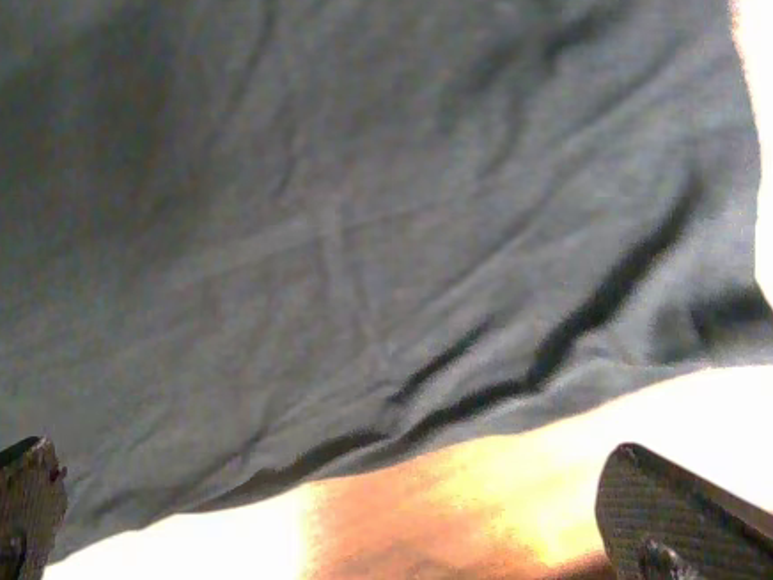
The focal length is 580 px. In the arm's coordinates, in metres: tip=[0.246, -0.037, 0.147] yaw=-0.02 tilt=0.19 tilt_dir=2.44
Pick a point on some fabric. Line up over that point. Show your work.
Fabric: pixel (266, 213)
Going straight down, the gripper lands at: (387, 229)
Error right in the picture ≈ -0.053 m
Error up in the picture ≈ 0.005 m
Picture right, in the arm's axes = (cos(yaw), sin(yaw)) = (cos(-0.02), sin(-0.02)) = (1.000, -0.020)
Picture up, in the arm's axes = (-sin(yaw), cos(yaw)) = (0.020, 1.000)
Move = error right × picture right + error up × picture up = -0.053 × (1.000, -0.020) + 0.005 × (0.020, 1.000) = (-0.053, 0.006) m
New position = tip + move = (0.246, -0.037) + (-0.053, 0.006) = (0.193, -0.031) m
Distance to move = √((-0.053)² + 0.006²) = 0.053 m
Lined up before the move (within 0.02 m)? 0.053 ≥ 0.02, so no
